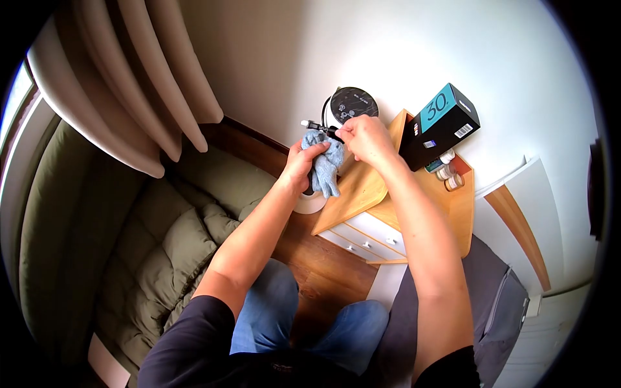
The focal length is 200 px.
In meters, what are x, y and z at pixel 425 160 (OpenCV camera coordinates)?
(0.328, -0.078, 0.446)

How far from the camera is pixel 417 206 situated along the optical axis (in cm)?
27.0

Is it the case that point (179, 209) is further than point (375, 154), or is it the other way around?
point (179, 209)

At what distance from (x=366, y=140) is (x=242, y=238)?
278mm

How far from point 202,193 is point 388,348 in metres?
0.864

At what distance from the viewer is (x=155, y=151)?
540mm

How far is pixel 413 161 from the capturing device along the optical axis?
468 millimetres

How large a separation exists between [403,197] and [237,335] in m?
0.448

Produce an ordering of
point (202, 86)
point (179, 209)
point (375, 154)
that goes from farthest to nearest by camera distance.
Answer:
1. point (179, 209)
2. point (202, 86)
3. point (375, 154)

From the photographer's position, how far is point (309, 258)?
85.4cm

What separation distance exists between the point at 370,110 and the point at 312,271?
69.7 centimetres

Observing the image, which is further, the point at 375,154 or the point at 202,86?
the point at 202,86

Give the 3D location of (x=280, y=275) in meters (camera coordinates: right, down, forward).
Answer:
(-0.047, 0.192, 0.419)

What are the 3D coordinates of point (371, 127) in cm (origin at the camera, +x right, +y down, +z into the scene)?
(12.2, -10.8, 31.8)

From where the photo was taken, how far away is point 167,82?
0.350m

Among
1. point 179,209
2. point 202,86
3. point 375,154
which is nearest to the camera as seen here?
point 375,154

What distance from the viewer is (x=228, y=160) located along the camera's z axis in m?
0.754

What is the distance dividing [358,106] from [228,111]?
0.725 meters

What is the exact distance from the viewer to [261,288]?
0.390 meters

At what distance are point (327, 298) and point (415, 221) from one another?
2.264 ft

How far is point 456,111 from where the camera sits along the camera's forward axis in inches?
11.38

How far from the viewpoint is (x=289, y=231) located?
0.862 metres
